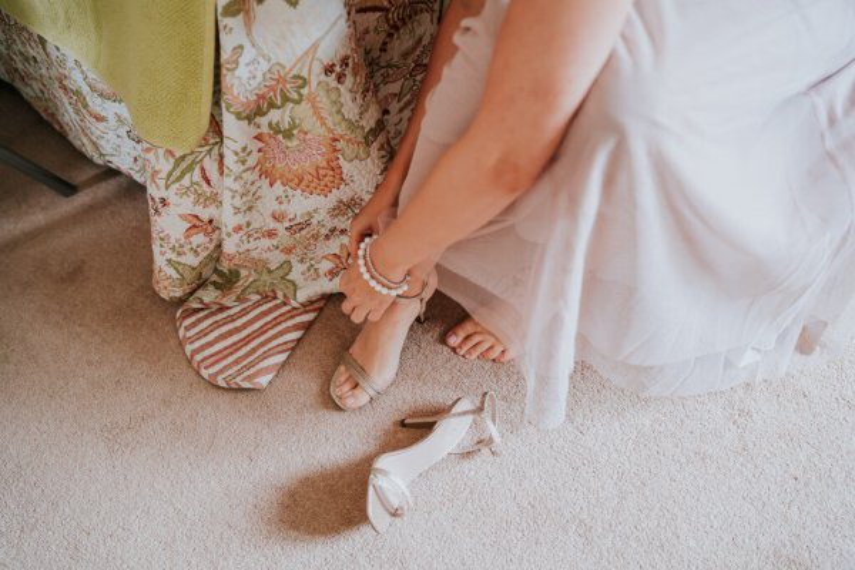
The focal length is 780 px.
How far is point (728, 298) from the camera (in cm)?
83.0
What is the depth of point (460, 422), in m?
0.934
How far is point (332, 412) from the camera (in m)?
0.963
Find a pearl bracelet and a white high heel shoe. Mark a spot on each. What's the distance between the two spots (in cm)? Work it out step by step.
Pearl bracelet: at (375, 274), depth ≈ 87.5 cm
White high heel shoe: at (425, 456), depth ≈ 91.3 cm
Difference across the image ≈ 22.1 cm
Depth difference = 91.3 − 87.5 = 3.8 cm
Distance = √(difference across the image² + depth difference²) = √(22.1² + 3.8²) = 22.4 cm
